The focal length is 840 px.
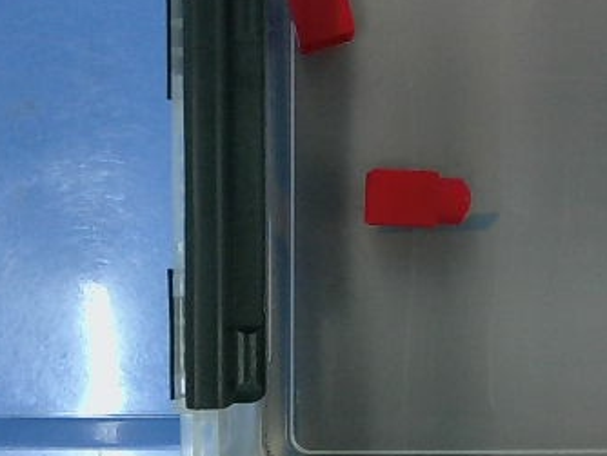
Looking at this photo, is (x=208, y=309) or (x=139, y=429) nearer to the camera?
(x=208, y=309)

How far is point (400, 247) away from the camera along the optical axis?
50.2 centimetres

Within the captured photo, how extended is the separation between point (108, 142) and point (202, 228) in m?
0.194

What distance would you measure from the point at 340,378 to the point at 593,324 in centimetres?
15.6

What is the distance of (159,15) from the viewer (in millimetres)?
497

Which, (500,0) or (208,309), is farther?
(500,0)

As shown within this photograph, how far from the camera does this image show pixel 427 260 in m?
0.502

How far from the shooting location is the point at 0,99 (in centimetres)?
49.6

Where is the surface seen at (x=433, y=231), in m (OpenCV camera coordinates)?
(0.077, 0.002, 0.502)

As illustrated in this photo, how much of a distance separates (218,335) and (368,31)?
24.3 cm

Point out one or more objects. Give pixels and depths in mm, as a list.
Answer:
- blocks (417, 197): 463 mm

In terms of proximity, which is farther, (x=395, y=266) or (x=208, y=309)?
(x=395, y=266)

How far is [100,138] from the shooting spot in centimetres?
49.8

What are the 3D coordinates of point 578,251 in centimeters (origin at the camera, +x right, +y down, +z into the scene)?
(16.5, 1.4, 50.4)

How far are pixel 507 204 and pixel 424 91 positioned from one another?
0.083 m

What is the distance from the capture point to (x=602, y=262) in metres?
0.504

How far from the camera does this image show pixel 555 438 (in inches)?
19.90

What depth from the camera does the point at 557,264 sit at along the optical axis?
50.4cm
